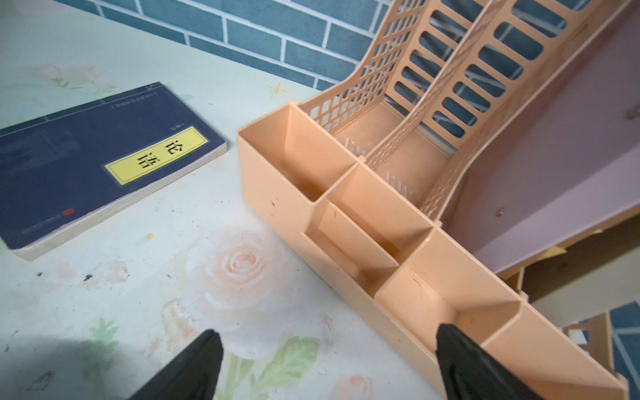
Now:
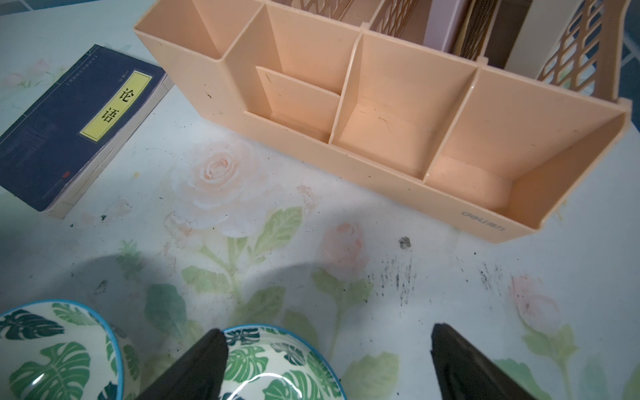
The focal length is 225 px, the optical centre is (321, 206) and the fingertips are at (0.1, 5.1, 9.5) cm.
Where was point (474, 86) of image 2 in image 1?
[519, 316]
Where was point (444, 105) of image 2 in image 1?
[477, 303]
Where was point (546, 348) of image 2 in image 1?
out of view
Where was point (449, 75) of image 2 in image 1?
[494, 292]
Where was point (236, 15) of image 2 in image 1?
[324, 150]
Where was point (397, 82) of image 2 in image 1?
[445, 268]
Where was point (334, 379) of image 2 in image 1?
out of view
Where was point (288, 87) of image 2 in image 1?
[349, 229]
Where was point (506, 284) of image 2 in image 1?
out of view
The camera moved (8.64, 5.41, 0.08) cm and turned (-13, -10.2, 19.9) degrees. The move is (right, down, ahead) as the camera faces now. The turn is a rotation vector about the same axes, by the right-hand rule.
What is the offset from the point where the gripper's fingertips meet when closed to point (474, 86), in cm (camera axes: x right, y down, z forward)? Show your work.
Match in image 1: (519, 316)
Lens distortion: small
Without the rotation = (519, 316) rotated by (13, 10.2, -19.9) degrees = (612, 185)
Shift in x = 612 − 474 = 138 px
Pixels from centre = 612 − 321 = 291 px
Depth = (focal length × move right − pixels from centre × move ahead) / shift = (225 × 8.64 − 291 × 0.08) / 138 = (1944 − 23.28) / 138 = 1920.72 / 138 = 13.9 cm
Right of the camera ≈ 9.4 cm
Down from the camera ≈ -6.9 cm
From the fingertips = (right, down, depth) − fingertips = (9.4, -6.9, 13.9) − (0.1, 5.1, 9.5) = (9.3, -12.0, 4.4) cm
Would closing now pinch that exact spot? no
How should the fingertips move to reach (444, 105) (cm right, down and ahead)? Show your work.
Match in image 1: (477, 303)
Lens distortion: small
Without the rotation = (477, 303) rotated by (13, 10.2, -19.9) degrees = (554, 187)
Shift in x = 554 − 444 = 110 px
Pixels from centre = 554 − 321 = 233 px
Depth = (focal length × move right − pixels from centre × move ahead) / shift = (225 × 8.64 − 233 × 0.08) / 110 = (1944 − 18.64) / 110 = 1925.36 / 110 = 17.5 cm
Right of the camera ≈ 9.5 cm
Down from the camera ≈ -7.3 cm
From the fingertips = (right, down, depth) − fingertips = (9.5, -7.3, 17.5) − (0.1, 5.1, 9.5) = (9.4, -12.4, 8.0) cm
Would closing now pinch that exact spot? no
